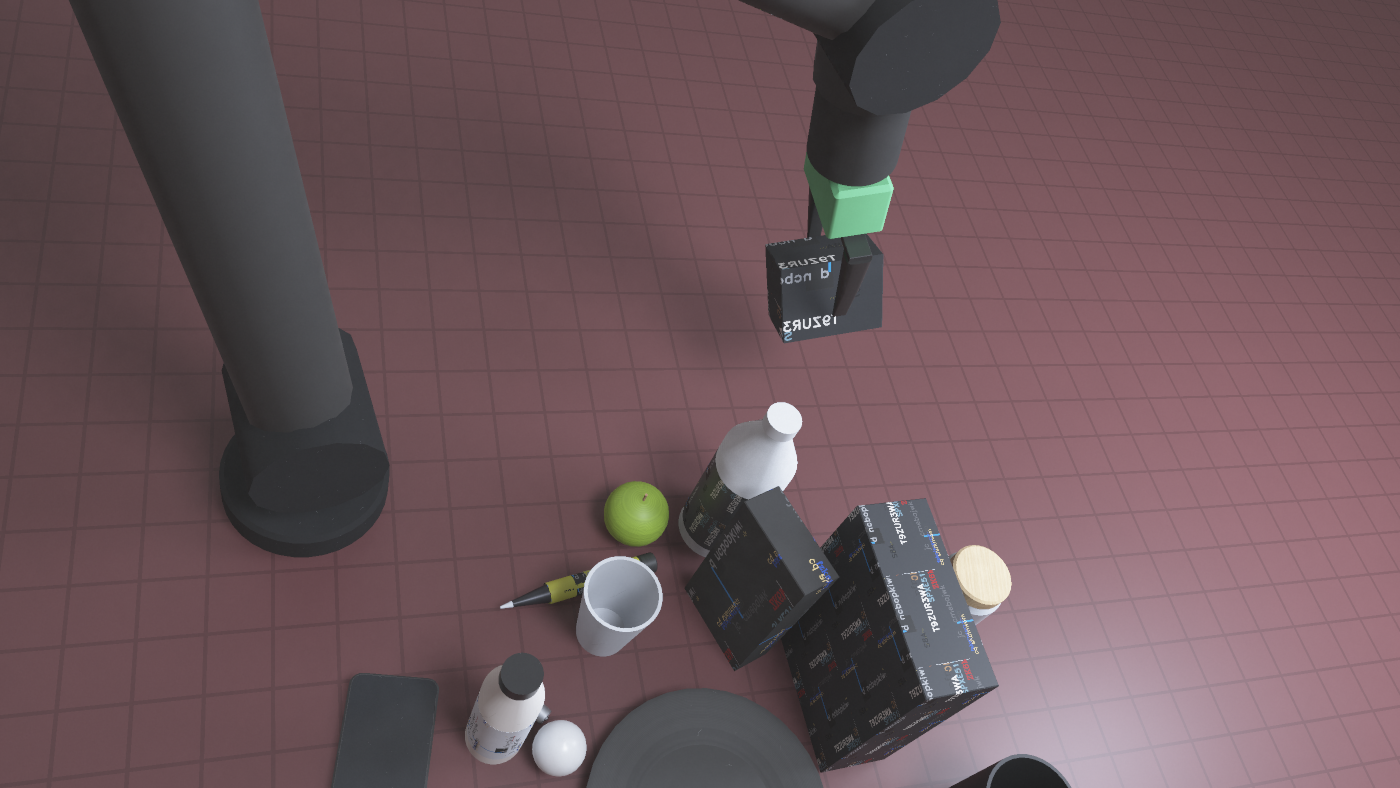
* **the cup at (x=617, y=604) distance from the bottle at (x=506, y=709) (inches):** 7.7
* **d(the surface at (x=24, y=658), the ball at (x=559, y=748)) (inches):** 15.9
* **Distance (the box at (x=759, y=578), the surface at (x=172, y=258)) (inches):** 25.0
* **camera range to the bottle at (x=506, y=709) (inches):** 30.0
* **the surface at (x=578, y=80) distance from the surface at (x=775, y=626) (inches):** 29.8
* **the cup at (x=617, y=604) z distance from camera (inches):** 37.1
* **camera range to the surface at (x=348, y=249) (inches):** 42.7
